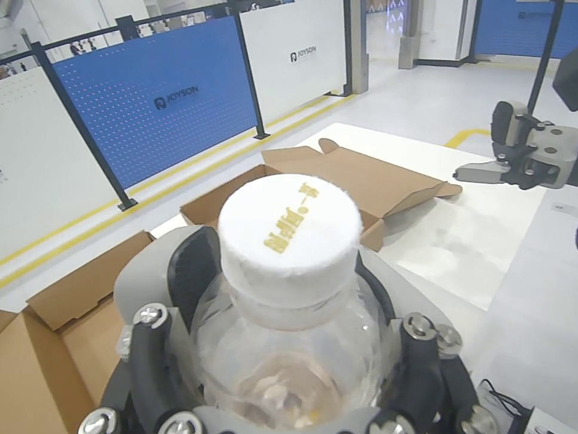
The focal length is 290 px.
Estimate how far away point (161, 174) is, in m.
2.537
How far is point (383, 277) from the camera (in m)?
0.110
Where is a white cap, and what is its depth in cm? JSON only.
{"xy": [290, 231], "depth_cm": 7.8}
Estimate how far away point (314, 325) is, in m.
0.086
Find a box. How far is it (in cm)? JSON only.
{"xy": [383, 189], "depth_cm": 56.5}
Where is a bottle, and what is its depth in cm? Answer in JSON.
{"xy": [293, 347], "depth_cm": 8.9}
